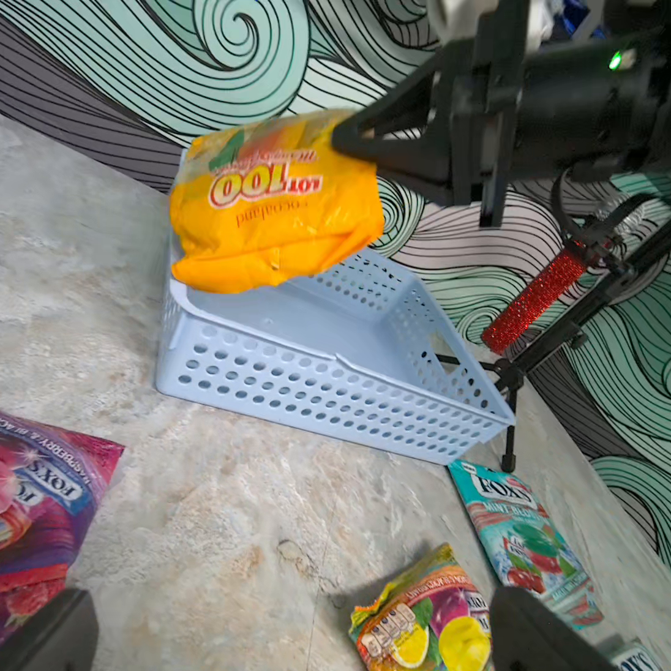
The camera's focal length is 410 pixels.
**Question:** Which way in the image, up or down, should the robot move the light blue basket at (316, 353) to put it at the yellow bag at (275, 205)?
**Answer:** up

**Question:** In this photo, is the gripper on the right or the left side of the light blue basket at (316, 353)?
**Answer:** left

